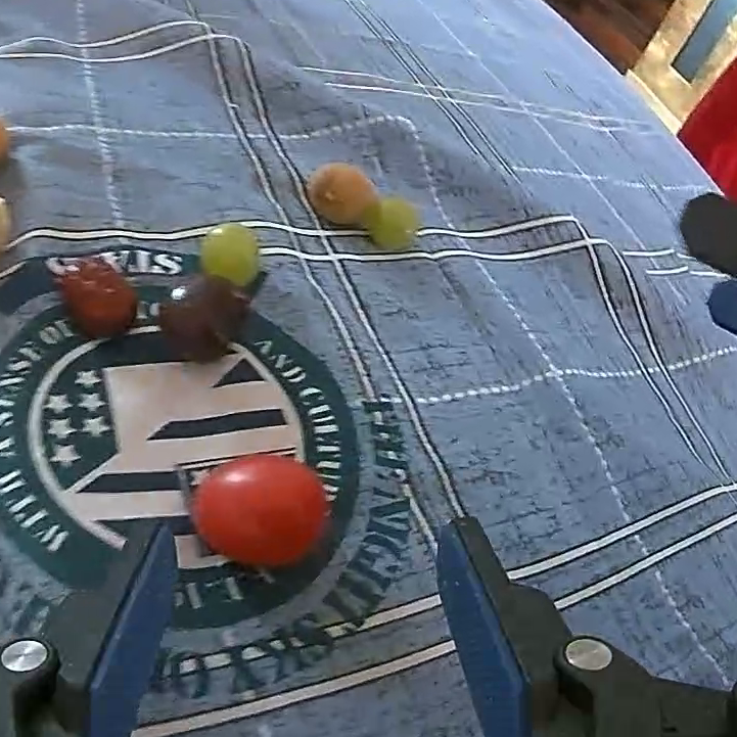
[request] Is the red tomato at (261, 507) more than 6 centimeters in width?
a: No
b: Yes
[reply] a
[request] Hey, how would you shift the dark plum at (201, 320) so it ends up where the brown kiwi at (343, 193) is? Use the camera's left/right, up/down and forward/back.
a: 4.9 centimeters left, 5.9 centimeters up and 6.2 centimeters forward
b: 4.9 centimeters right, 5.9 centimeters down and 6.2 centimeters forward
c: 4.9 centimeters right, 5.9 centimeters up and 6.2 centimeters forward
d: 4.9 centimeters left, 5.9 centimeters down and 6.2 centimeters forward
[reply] c
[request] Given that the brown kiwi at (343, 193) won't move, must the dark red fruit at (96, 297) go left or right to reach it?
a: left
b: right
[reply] b
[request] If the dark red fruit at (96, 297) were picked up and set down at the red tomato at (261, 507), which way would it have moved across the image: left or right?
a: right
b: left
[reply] a
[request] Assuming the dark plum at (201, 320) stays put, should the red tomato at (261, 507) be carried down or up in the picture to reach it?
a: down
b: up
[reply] b
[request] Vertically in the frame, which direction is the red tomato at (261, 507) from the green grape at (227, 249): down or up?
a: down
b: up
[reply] a
